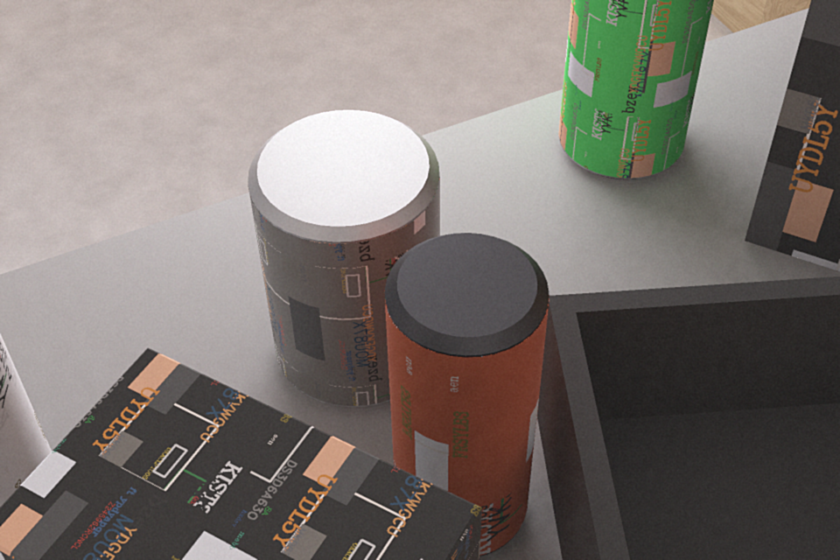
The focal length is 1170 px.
**Which is further off, the point at <416, 283> or the point at <72, 274>?**
The point at <72, 274>.

**Which is further off, the point at <813, 441> or the can @ <468, 372>?**
The point at <813, 441>.

**Which is further off, the point at <145, 220> or the point at <162, 50>?**
The point at <162, 50>.

